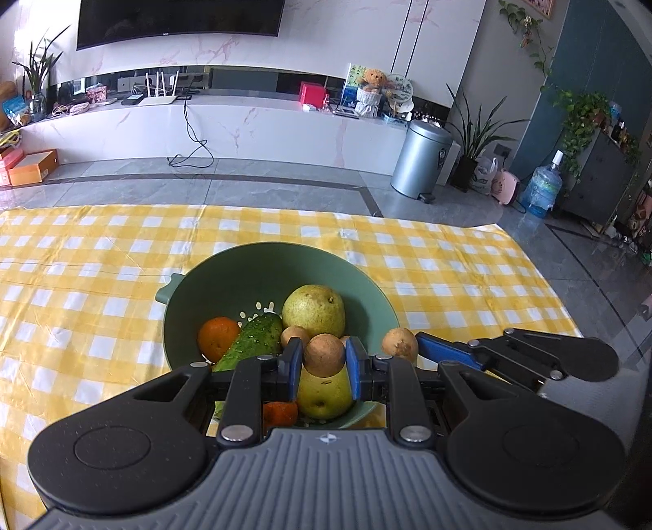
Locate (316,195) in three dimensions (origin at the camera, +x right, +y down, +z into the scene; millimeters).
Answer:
(-51, -352, 1358)

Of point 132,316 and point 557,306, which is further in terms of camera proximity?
point 557,306

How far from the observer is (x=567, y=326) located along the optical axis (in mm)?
423

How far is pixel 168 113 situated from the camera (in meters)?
1.220

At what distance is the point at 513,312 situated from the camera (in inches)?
16.45

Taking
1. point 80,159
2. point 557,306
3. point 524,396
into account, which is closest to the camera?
point 524,396

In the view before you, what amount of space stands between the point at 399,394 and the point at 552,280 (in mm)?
1755

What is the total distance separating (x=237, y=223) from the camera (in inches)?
17.15

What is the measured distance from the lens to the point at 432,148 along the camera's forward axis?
135.4 centimetres

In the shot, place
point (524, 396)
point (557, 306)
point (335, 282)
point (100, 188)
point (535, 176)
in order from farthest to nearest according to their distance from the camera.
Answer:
point (535, 176)
point (100, 188)
point (557, 306)
point (335, 282)
point (524, 396)

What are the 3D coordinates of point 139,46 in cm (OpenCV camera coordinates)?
(-103.2, -124.3, 107.7)

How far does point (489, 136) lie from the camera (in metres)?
1.543

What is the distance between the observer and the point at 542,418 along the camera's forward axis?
55mm

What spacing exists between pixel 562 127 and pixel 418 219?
1863mm

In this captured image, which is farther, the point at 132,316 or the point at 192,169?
the point at 192,169

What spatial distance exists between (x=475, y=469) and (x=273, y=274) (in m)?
0.279

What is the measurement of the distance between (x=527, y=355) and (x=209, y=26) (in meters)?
1.735

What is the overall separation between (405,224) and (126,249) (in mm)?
464

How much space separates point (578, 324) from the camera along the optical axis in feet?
3.653

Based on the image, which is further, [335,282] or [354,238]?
[354,238]

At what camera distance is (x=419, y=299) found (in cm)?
39.9

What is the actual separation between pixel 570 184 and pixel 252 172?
2485 millimetres

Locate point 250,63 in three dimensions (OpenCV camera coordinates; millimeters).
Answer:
(-419, -1137, 1336)
